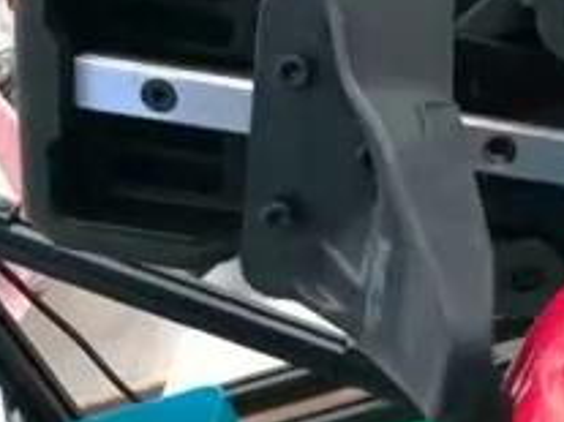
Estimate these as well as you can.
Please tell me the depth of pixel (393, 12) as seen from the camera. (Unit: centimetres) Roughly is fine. Roughly 14cm
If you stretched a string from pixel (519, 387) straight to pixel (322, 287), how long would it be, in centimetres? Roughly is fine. Roughly 6cm
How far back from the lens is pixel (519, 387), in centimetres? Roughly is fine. Roughly 9cm
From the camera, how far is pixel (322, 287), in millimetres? Roughly 152mm
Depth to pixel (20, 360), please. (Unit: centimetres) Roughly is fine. Roughly 53cm
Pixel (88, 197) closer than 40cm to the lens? Yes
